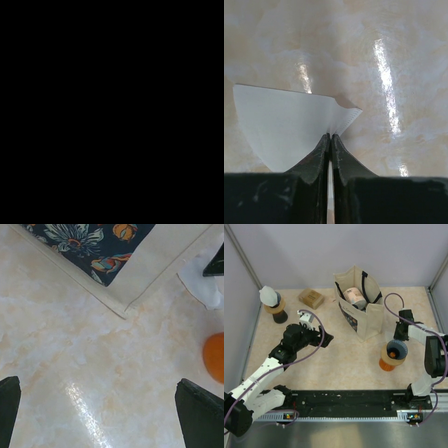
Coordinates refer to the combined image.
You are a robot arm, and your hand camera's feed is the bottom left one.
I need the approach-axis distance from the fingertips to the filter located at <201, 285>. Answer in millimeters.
Around 324 mm
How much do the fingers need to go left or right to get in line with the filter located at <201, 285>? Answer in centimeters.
Right 19.0 cm
